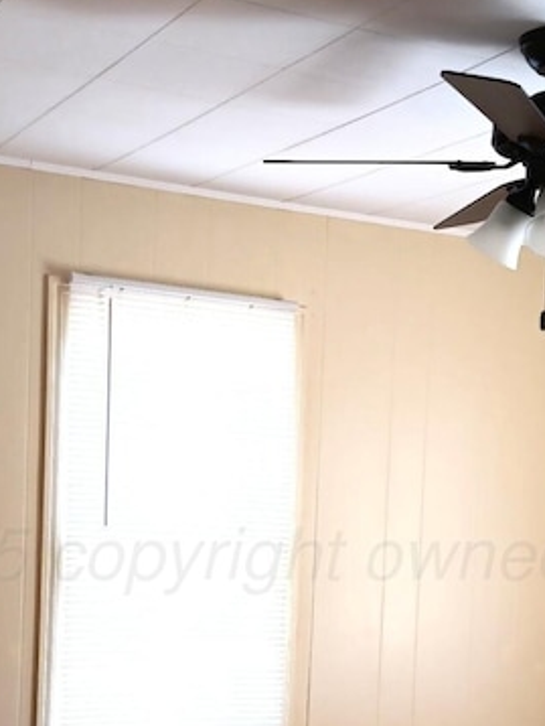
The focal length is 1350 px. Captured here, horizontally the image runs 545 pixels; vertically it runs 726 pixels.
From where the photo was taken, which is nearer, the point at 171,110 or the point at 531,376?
the point at 171,110

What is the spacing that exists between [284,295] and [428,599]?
1247 mm

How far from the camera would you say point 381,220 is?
496 centimetres

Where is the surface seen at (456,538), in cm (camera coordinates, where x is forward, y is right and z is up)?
(503, 70, -66)

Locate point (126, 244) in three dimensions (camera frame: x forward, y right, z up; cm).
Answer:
(455, -48, 38)

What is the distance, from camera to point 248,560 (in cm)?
464

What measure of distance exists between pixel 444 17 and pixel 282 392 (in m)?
2.04

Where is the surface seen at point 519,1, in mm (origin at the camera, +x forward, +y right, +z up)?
(2792, 494, 710)

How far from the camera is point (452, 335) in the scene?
5.08 m

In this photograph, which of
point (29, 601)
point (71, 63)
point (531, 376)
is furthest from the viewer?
point (531, 376)

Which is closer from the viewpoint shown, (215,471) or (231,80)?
(231,80)

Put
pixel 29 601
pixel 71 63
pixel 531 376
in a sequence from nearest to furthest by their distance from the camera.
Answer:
1. pixel 71 63
2. pixel 29 601
3. pixel 531 376

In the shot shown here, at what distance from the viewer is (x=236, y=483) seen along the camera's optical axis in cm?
463

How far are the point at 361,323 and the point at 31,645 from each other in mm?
1640

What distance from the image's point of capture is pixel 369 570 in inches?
192

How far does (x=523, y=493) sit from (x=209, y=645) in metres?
1.43

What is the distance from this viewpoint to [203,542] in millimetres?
4563

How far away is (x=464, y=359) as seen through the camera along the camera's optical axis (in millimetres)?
5092

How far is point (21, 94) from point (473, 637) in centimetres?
264

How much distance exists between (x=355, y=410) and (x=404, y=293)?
48cm

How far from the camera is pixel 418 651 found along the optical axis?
4944 millimetres

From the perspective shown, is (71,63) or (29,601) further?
(29,601)

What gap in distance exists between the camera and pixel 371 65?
3220 millimetres
